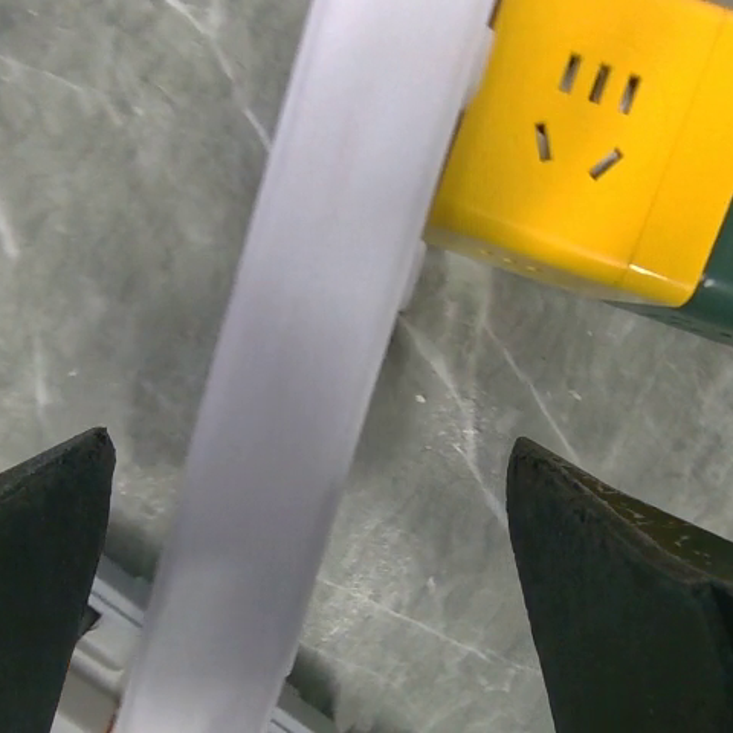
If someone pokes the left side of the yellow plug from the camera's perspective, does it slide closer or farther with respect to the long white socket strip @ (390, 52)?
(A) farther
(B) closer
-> (A)
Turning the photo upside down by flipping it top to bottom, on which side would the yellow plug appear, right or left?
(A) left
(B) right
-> (B)
